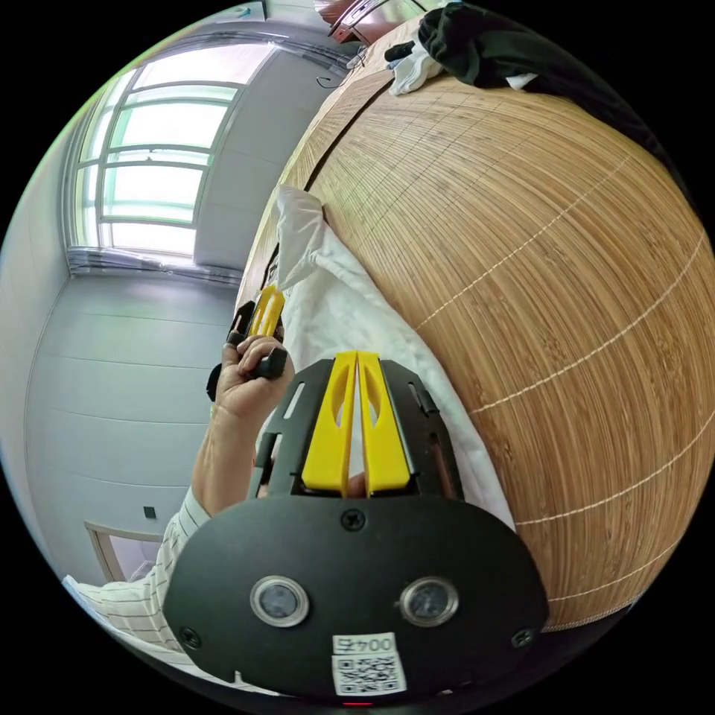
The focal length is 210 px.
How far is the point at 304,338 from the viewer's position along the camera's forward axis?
32.9cm

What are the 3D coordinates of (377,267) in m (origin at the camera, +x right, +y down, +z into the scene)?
(0.020, -0.102, 0.209)

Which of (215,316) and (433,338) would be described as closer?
(433,338)

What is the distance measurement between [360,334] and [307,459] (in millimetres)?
162

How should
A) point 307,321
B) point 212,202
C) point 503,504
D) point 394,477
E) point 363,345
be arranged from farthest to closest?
point 212,202 > point 307,321 > point 363,345 > point 503,504 > point 394,477

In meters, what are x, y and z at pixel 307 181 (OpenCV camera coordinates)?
(-0.148, -0.524, 0.457)

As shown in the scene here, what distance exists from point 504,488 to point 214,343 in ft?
8.929

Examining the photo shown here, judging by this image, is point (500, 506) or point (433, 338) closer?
point (500, 506)

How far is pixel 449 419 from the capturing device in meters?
0.122

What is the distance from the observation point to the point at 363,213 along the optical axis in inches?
9.47

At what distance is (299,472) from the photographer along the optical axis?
0.061 meters

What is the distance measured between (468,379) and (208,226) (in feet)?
8.862

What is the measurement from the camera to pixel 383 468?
63mm

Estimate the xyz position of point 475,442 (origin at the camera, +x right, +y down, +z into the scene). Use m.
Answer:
(0.071, 0.049, 0.109)

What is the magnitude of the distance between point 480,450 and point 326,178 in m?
0.557

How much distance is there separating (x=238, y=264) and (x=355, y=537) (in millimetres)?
2916

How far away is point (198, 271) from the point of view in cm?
199.6

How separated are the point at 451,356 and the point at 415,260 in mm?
91

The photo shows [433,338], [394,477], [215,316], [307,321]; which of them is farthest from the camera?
[215,316]

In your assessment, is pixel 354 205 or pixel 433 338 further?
pixel 354 205

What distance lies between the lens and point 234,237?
1853mm

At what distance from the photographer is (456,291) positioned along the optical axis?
13.4 cm

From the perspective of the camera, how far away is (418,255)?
163 mm
